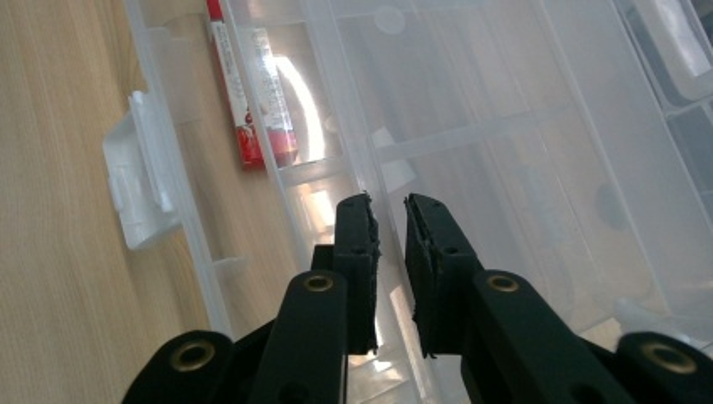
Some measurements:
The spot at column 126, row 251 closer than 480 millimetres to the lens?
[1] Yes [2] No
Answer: [1]
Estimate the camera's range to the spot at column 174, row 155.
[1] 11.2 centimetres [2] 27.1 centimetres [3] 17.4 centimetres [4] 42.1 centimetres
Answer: [3]
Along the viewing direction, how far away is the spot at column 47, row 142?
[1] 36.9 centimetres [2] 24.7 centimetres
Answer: [2]
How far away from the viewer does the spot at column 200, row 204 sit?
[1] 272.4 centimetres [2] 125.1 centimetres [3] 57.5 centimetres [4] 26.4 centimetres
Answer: [4]
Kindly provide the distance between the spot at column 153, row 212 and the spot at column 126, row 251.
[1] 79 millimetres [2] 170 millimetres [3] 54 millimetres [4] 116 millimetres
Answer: [1]
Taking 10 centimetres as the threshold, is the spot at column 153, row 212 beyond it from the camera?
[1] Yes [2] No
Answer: [1]
